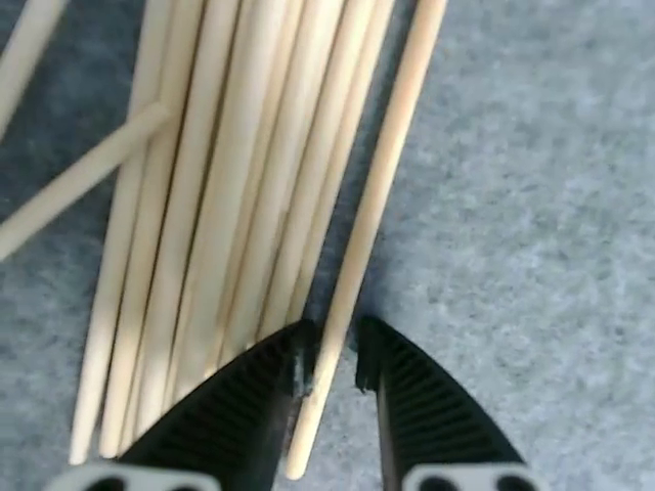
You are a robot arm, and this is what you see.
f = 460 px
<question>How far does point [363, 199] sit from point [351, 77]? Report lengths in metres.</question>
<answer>~0.028 m</answer>
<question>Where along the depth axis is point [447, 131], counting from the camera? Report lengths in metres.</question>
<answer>Somewhere near 0.107 m.</answer>
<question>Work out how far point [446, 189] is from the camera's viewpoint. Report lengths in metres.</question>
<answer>The camera is 0.112 m from point [446, 189].</answer>
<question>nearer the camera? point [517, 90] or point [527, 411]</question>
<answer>Point [517, 90] sits closer.</answer>
